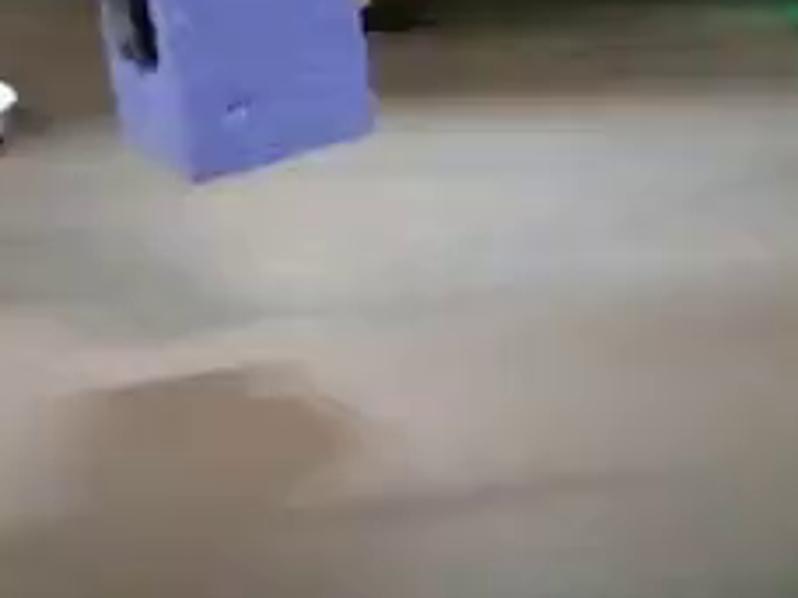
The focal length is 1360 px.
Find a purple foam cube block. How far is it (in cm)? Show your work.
Position in the image: (243, 50)
Endpoints: (114, 73), (362, 28)
Span in pixels = sqrt((362 - 114)**2 + (73 - 28)**2) = 252 px
Physical span ~ 6.8 cm
Distance from the camera = focal length * physical span / span in pixels = 1360 * 6.8 / 252 = 36.7 cm
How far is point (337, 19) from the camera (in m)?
0.35
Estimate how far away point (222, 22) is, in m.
0.34
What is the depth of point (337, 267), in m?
0.51
